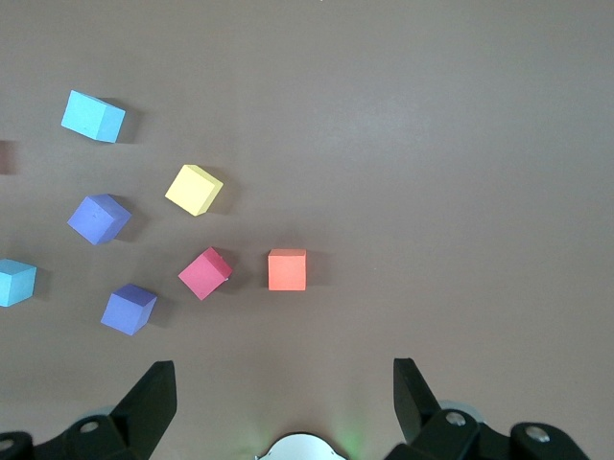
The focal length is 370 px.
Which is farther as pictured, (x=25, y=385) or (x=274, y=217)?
(x=25, y=385)

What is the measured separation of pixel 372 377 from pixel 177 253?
0.442 m

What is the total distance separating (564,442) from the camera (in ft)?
0.303

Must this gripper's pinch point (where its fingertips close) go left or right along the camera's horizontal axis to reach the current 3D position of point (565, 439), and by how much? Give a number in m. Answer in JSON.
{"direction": "right", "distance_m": 0.076}

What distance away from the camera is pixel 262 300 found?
0.697 meters

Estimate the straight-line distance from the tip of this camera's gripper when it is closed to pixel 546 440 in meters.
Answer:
0.101

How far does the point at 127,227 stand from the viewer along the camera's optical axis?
67.9cm

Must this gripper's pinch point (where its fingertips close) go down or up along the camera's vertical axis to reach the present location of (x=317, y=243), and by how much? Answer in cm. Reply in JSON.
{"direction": "up", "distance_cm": 3.7}

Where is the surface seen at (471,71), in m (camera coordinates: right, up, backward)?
(0.273, 0.270, -0.620)

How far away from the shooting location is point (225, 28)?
617 millimetres

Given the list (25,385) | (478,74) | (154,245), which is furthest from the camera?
(25,385)

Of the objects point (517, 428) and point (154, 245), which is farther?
point (154, 245)

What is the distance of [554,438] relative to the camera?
0.092 m

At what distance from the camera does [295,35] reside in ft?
2.024

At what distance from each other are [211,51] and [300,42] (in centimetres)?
15.1

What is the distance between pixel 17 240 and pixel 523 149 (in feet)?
3.045

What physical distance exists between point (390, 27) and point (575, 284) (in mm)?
566

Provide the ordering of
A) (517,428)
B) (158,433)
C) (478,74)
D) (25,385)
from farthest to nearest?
1. (25,385)
2. (478,74)
3. (158,433)
4. (517,428)

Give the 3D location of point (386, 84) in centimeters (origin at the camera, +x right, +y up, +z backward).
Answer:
(13.0, 24.9, -62.7)

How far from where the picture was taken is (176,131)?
0.649m

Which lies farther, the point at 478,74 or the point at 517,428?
the point at 478,74

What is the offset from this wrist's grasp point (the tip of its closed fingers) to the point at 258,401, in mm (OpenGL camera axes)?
(-90, -277, -569)

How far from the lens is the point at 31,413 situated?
74.6cm

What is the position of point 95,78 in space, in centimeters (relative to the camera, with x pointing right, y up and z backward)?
(-36.9, 26.5, -63.5)

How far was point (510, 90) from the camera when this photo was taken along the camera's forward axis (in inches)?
24.56

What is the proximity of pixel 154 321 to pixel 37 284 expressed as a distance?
23.1 centimetres

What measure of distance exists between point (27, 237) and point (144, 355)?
0.309 metres
